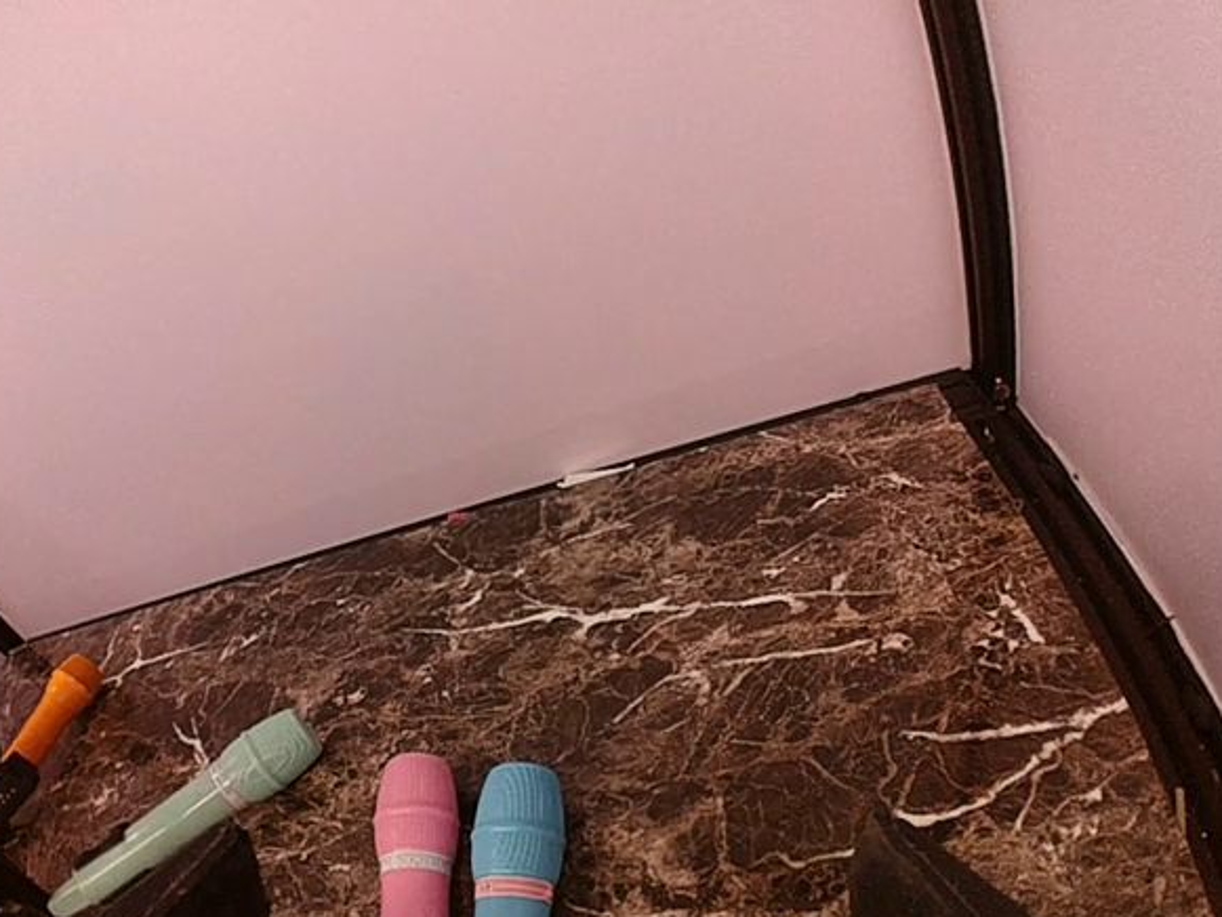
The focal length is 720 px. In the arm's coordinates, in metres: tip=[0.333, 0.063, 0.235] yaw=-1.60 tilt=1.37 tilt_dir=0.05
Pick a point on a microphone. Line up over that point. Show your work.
Microphone: at (518, 829)
Spot straight below the gripper: below the image
Error right in the image ≈ -0.089 m
Error up in the image ≈ 0.110 m
Image right, in the arm's axes = (cos(yaw), sin(yaw)) = (cos(-1.60), sin(-1.60)) = (-0.029, -1.000)
Image up, in the arm's axes = (-sin(yaw), cos(yaw)) = (1.000, -0.029)
Move = error right × image right + error up × image up = -0.089 × (-0.029, -1.000) + 0.110 × (1.000, -0.029) = (0.113, 0.086) m
New position = tip + move = (0.333, 0.063) + (0.113, 0.086) = (0.446, 0.149) m
Length of the move = √(0.113² + 0.086²) = 0.142 m
Already lined up (within 0.02 m)? 0.142 ≥ 0.02, so no
